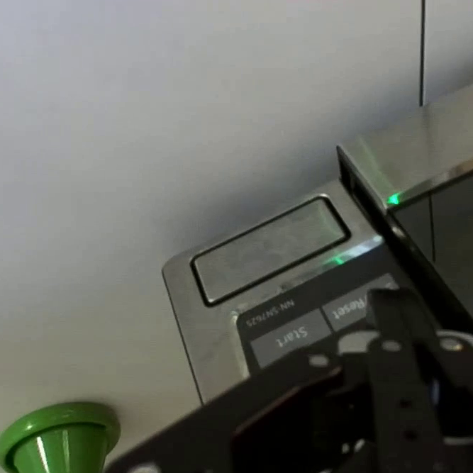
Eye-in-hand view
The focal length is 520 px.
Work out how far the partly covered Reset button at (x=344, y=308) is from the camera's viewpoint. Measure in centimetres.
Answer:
19.2 cm
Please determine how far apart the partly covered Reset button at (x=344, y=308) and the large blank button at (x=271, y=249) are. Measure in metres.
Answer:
0.042 m
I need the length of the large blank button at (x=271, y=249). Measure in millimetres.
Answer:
65 mm
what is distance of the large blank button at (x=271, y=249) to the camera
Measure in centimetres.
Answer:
21.4 cm
